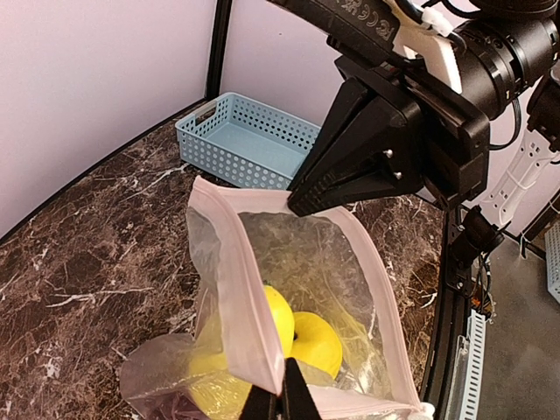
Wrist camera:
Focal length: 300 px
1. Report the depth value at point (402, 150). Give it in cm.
Approximately 13.6 centimetres
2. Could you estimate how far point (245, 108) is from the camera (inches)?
Approximately 27.0 inches
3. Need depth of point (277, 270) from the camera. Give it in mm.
Approximately 223 millimetres
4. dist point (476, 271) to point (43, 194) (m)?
Approximately 0.903 metres
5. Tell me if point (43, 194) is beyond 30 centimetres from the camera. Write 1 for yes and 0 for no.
1
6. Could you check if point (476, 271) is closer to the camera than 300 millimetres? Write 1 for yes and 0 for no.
0
